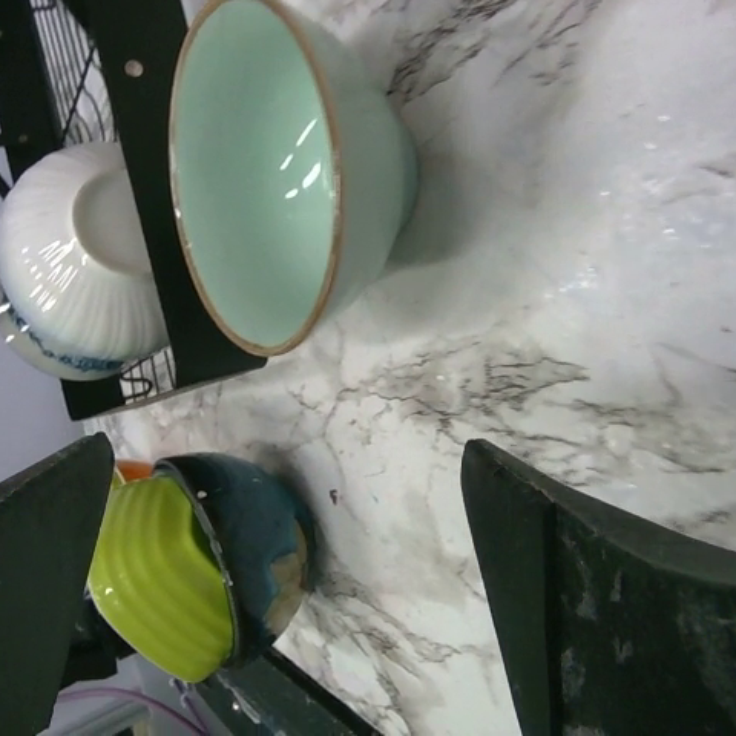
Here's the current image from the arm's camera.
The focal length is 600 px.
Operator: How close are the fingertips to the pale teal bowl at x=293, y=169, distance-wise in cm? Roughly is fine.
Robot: Roughly 15 cm
